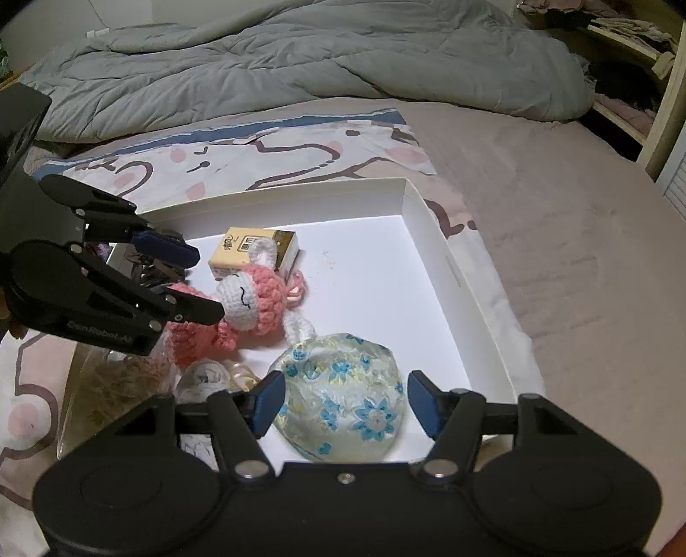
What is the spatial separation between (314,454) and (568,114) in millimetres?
1033

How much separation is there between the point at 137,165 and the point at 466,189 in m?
0.547

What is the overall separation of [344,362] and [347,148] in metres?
0.365

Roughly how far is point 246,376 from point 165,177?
0.392 meters

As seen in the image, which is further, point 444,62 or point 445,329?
point 444,62

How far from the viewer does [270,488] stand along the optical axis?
0.048 meters

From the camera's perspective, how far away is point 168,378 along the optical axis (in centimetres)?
21.8

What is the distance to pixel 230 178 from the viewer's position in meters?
0.426

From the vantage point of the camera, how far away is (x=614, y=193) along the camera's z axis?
47.0cm

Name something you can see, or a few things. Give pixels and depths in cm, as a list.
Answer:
- blue-flowered fabric pouch [342,399]: 19.5 cm
- tissue pack [238,250]: 29.0 cm
- grey-green duvet [298,62]: 62.1 cm
- box [433,222]: 28.7 cm
- doll [242,299]: 22.4 cm

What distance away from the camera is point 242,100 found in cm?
62.4

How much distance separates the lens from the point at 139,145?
0.531m

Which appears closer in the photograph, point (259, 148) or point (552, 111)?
point (259, 148)

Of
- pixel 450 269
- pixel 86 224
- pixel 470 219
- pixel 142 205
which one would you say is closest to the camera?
pixel 86 224

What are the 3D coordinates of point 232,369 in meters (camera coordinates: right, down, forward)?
(-0.075, 0.060, 0.202)

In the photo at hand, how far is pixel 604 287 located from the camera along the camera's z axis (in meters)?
0.321

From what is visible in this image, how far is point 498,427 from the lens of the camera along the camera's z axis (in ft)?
0.252

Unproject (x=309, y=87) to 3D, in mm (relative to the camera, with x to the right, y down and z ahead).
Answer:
(-78, -441, 645)
